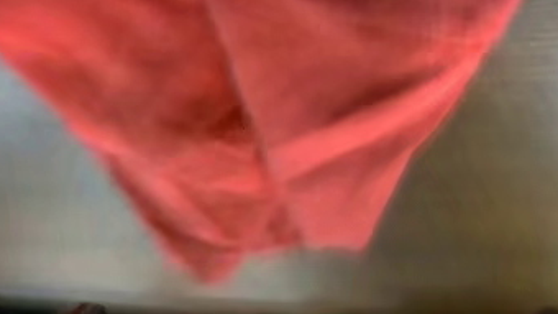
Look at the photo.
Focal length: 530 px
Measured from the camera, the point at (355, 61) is 14 cm away.
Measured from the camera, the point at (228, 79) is 16 cm away.
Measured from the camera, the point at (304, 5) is 13 cm away.
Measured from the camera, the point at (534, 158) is 16 cm away.
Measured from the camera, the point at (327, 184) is 18 cm away.
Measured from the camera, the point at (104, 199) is 24 cm away.
